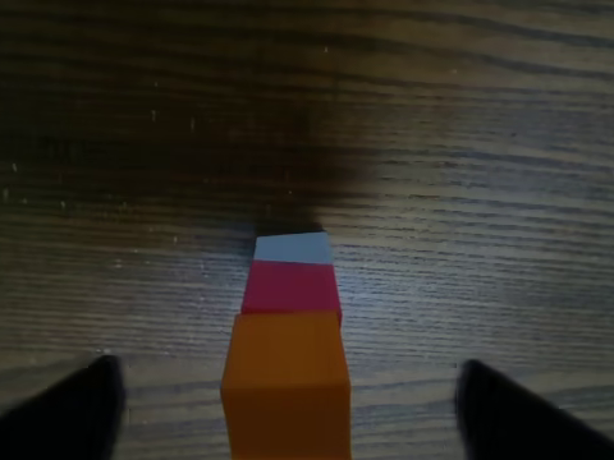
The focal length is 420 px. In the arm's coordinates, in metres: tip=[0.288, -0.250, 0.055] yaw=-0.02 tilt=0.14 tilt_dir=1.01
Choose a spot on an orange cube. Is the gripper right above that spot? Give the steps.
Orange cube: pixel (283, 391)
Spot straight below the gripper: (284, 384)
Offset right in the image: about 0.000 m
Offset up in the image: about 0.009 m
Image right, in the arm's axes = (cos(yaw), sin(yaw)) = (cos(-0.02), sin(-0.02)) = (1.000, -0.020)
Image up, in the arm's axes = (-sin(yaw), cos(yaw)) = (0.020, 1.000)
Move = offset right * image right + offset up * image up = 0.000 * (1.000, -0.020) + 0.009 * (0.020, 1.000) = (0.000, 0.009) m
New position = tip + move = (0.288, -0.250) + (0.000, 0.009) = (0.288, -0.241) m
Length of the move = sqrt(0.000^2 + 0.009^2) = 0.009 m
Lined up (within 0.02 m)? 0.009 < 0.02, so yes
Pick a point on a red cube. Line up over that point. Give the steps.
Red cube: pixel (292, 288)
Spot straight below the gripper: (284, 384)
Offset right in the image: about 0.003 m
Offset up in the image: about 0.012 m
Image right, in the arm's axes = (cos(yaw), sin(yaw)) = (cos(-0.02), sin(-0.02)) = (1.000, -0.020)
Image up, in the arm's axes = (-sin(yaw), cos(yaw)) = (0.020, 1.000)
Move = offset right * image right + offset up * image up = 0.003 * (1.000, -0.020) + 0.012 * (0.020, 1.000) = (0.003, 0.012) m
New position = tip + move = (0.288, -0.250) + (0.003, 0.012) = (0.291, -0.238) m
Length of the move = sqrt(0.003^2 + 0.012^2) = 0.012 m
Lined up before the move (within 0.02 m)? 0.012 < 0.02, so yes
